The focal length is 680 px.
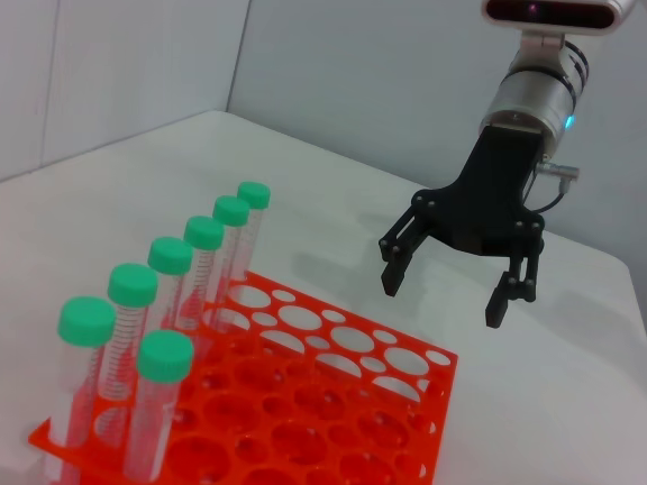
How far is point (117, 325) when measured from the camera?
305 mm

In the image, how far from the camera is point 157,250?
331 mm

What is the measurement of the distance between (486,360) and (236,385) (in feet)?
0.889

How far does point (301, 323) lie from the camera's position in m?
0.460

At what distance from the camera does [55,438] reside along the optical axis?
294 millimetres

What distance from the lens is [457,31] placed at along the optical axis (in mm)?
868

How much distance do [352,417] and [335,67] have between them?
645 millimetres

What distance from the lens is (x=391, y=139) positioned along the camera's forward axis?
939 millimetres

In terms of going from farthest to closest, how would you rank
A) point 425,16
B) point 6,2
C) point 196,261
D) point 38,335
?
point 425,16 > point 6,2 > point 38,335 > point 196,261

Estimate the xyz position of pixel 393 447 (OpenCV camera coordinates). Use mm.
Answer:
(38, 111, 372)

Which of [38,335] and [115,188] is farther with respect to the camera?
[115,188]

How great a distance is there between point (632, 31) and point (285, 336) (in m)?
0.624

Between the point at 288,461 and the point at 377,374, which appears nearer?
the point at 288,461

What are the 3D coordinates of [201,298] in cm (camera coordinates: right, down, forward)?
(-6.9, 3.2, 38.9)

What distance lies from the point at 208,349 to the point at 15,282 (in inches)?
6.71

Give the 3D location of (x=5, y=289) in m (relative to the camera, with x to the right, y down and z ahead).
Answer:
(-0.215, 0.032, 0.464)

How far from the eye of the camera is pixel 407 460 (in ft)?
1.159

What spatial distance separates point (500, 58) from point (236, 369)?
635 mm

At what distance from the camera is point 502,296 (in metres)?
0.472

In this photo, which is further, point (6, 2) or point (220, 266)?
point (6, 2)

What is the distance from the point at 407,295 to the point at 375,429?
256mm

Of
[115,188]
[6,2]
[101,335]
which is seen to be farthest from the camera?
[115,188]

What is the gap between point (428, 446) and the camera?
36.3cm
